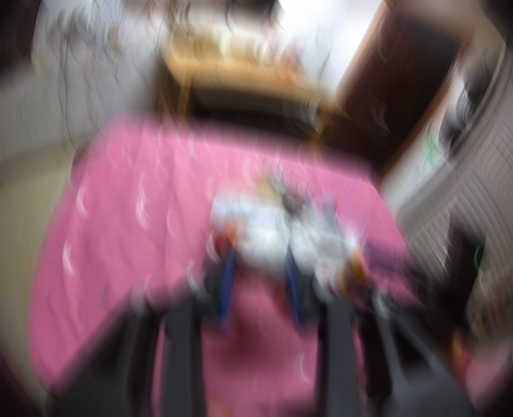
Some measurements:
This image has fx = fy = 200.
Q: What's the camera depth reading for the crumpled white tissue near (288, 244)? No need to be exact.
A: ~12 centimeters
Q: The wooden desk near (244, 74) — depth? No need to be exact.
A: ~80 centimeters
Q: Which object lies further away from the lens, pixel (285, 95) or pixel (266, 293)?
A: Pixel (285, 95)
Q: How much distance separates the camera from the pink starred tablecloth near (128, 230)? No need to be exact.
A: ~17 centimeters
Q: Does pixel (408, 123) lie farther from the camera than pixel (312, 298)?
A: Yes
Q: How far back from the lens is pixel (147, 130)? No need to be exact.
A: ~28 centimeters
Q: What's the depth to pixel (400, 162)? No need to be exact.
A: ~131 centimeters
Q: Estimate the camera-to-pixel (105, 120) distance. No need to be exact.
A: ~100 centimeters
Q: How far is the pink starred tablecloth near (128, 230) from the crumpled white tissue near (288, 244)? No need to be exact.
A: ~16 centimeters
